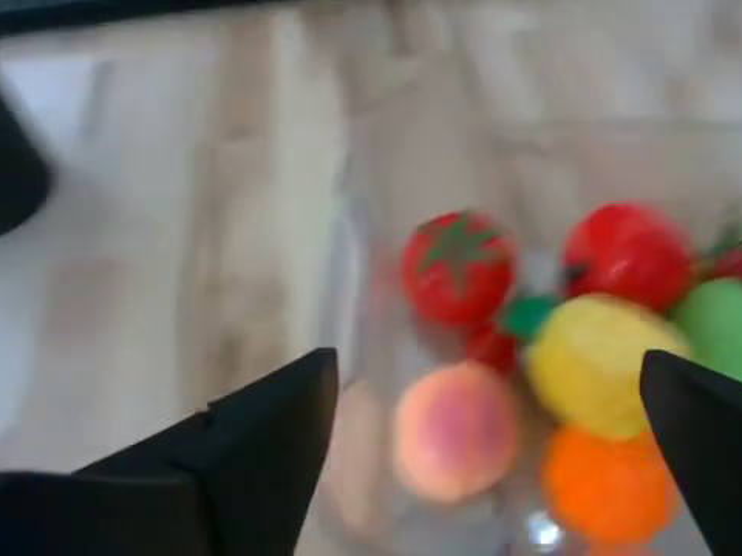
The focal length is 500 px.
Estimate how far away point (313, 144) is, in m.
0.33
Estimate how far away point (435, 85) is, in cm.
35.6
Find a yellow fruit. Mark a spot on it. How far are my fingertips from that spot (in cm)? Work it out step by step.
Where the fingertips would meet: pixel (493, 370), depth ~ 11.0 cm
Yellow fruit: pixel (599, 332), depth ~ 18.0 cm
Ahead = object depth - fingertip depth = 18.0 - 11.0 = 7.0 cm
Right of the fingertips ~ 4.5 cm
Down from the fingertips ~ -0.1 cm
Distance = sqrt(ahead**2 + right**2 + down**2) = sqrt(7.0**2 + 4.5**2 + (-0.1)**2) = 8.3 cm
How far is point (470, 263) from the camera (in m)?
0.22
